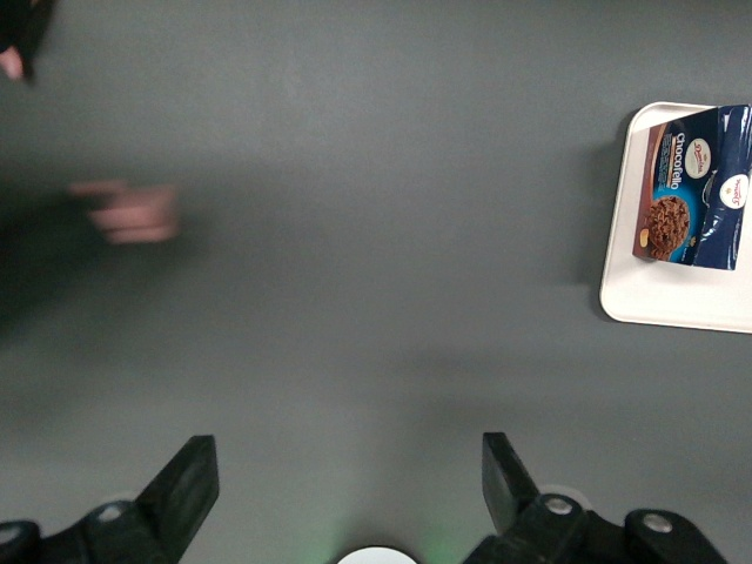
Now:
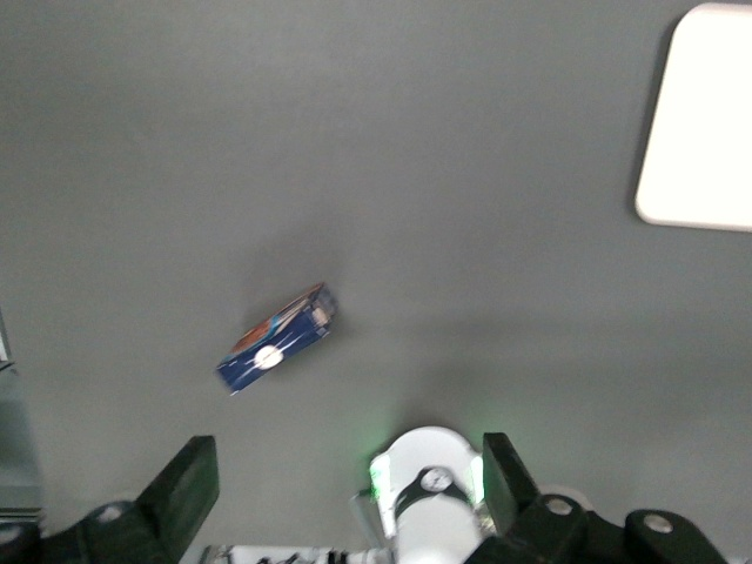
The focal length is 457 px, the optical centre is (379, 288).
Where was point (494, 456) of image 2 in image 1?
on the gripper
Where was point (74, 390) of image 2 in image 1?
out of view
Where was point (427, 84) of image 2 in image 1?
[340, 179]
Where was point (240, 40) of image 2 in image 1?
[209, 90]
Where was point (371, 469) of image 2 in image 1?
hidden
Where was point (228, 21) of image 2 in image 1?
[205, 73]
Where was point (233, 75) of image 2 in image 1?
[195, 113]
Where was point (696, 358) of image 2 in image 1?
hidden
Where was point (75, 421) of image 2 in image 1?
out of view
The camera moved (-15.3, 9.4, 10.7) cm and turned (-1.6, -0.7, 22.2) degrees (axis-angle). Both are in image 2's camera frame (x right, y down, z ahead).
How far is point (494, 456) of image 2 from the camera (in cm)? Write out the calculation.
Same point in image 1: it moves with the camera, so can't triangulate
Estimated depth ≈ 13.2 cm
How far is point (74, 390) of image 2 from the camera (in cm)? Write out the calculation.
Same point in image 1: out of view, so can't triangulate
Estimated depth ≈ 63.0 cm
